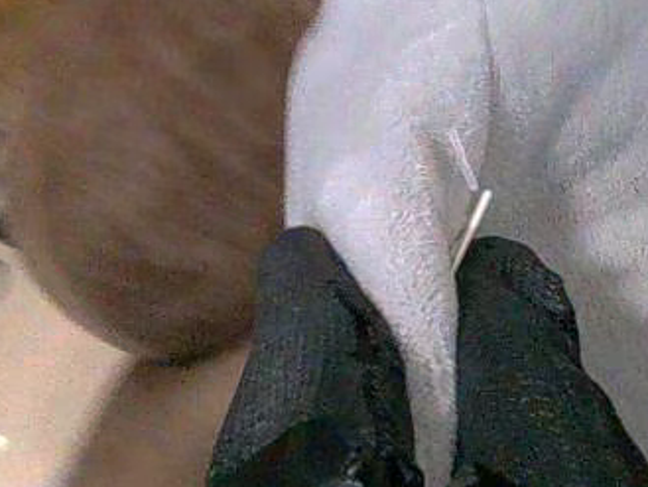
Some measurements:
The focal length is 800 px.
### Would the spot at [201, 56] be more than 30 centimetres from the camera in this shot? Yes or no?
yes

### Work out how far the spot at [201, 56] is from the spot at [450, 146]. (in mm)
Roughly 449 millimetres.

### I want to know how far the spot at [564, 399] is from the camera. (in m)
It's roughly 0.064 metres from the lens.

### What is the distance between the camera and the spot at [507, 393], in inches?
Maybe 2.5 inches.

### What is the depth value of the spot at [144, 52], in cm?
Approximately 51.5 centimetres.

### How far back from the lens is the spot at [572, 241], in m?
Roughly 0.110 metres from the viewpoint.

